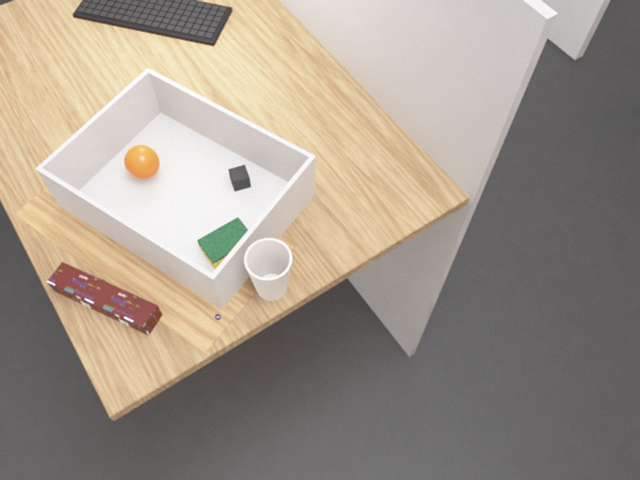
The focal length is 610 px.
Query: camera to point <138, 42> longer than camera to the cup at <269, 265>? Answer yes or no.
Result: Yes.
Query: What's the distance to the block at <239, 178> from the camera position? [cm]
Result: The block at <239, 178> sits 117.9 cm from the camera.
Query: Say whether point <179, 176> is located less than 90 cm from the camera that shot this. Answer yes or no.
Result: No.
Query: What's the distance to the sponge at <222, 241> from the camera position? [cm]
Result: The depth of the sponge at <222, 241> is 111.5 cm.
Query: In this picture, how far from the camera is the box at <105, 298>? [cm]
Result: The box at <105, 298> sits 104.3 cm from the camera.
Query: Of point <285, 209> and point <313, 313>, which lies nearer to the camera?
Result: Between point <285, 209> and point <313, 313>, the one that comes first in depth is point <285, 209>.
